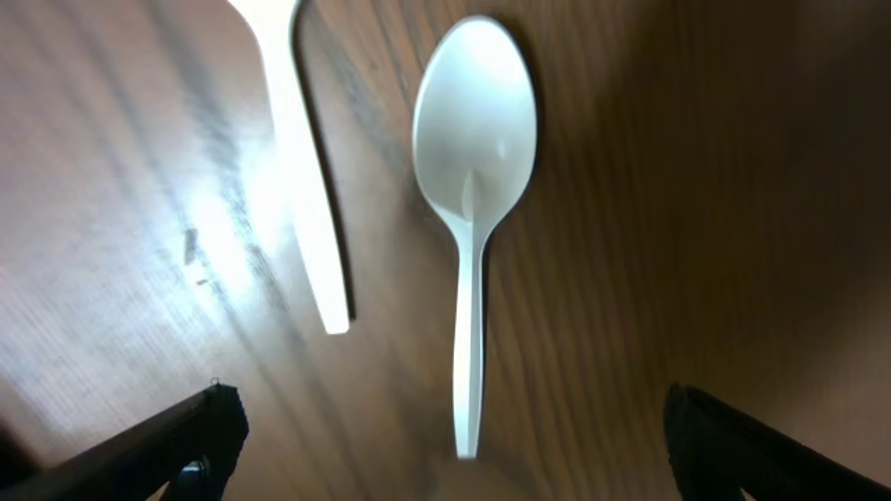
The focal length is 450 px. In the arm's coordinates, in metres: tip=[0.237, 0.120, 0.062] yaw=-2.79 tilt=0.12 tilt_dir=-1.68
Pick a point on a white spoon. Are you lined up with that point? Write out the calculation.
White spoon: at (293, 148)
Where the gripper would land: (436, 274)
Gap right in the picture: about -0.046 m
Gap up in the picture: about 0.046 m
Picture right, in the arm's axes = (cos(yaw), sin(yaw)) = (cos(-2.79), sin(-2.79)) = (-0.939, -0.344)
Picture up, in the arm's axes = (-sin(yaw), cos(yaw)) = (0.344, -0.939)
Move = gap right * picture right + gap up * picture up = -0.046 * (-0.939, -0.344) + 0.046 * (0.344, -0.939) = (0.059, -0.027) m
Goal = tip + move = (0.237, 0.120) + (0.059, -0.027) = (0.296, 0.093) m
Length of the move = sqrt(0.059^2 + (-0.027)^2) = 0.065 m
Lined up (within 0.02 m)? 0.065 >= 0.02, so no
